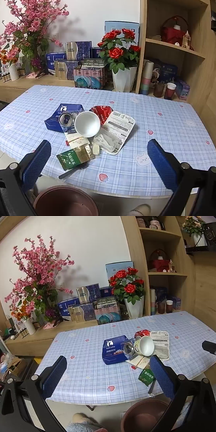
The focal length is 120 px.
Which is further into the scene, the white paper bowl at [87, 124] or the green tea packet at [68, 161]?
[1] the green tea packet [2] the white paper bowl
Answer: 2
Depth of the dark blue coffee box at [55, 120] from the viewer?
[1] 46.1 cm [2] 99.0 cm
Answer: 1
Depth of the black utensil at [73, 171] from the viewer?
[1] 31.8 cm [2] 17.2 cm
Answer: 1
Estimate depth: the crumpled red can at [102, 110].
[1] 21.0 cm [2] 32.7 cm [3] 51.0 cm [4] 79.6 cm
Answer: 3
